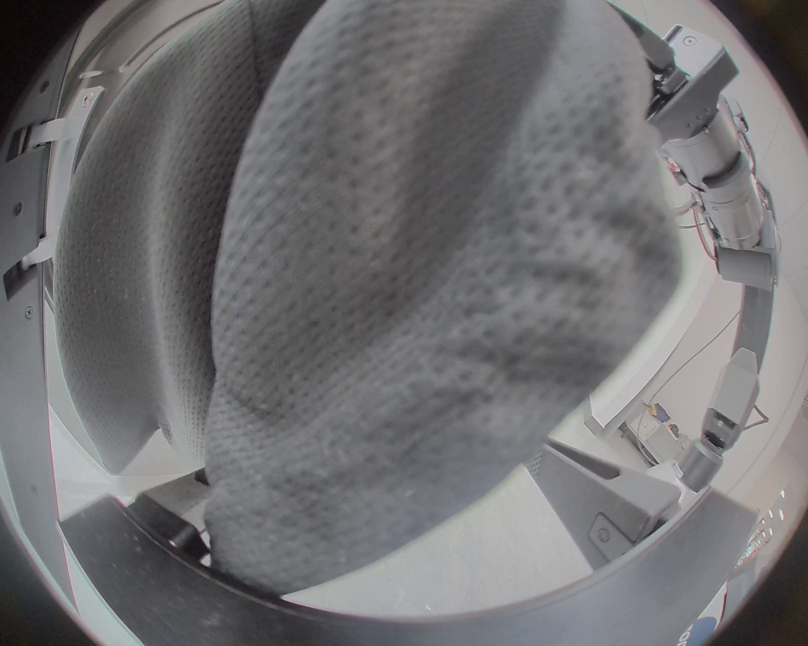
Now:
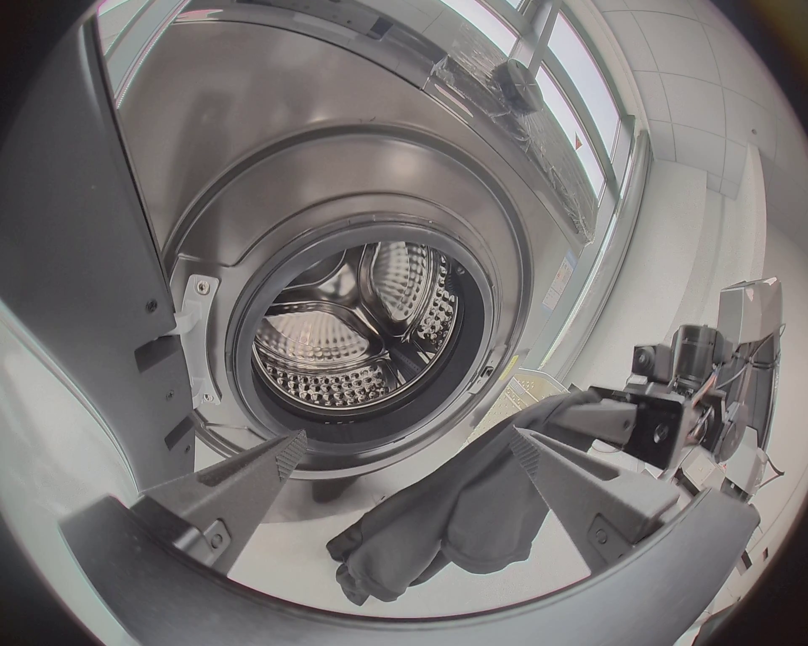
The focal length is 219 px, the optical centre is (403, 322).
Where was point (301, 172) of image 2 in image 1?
out of view
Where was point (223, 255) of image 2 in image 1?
out of view
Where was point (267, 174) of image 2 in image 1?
out of view
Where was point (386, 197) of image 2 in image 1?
out of view
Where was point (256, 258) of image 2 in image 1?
out of view
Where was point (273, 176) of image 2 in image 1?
out of view
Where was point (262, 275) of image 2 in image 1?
out of view
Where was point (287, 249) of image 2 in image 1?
out of view
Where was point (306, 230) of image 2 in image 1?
out of view
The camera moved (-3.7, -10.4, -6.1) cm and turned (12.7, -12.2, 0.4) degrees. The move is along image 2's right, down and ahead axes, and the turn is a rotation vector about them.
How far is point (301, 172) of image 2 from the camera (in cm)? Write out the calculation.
In image 1: out of view, so can't triangulate
Estimated depth ~ 12.1 cm
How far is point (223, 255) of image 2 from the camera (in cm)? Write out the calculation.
In image 1: out of view, so can't triangulate
Estimated depth ~ 12.4 cm
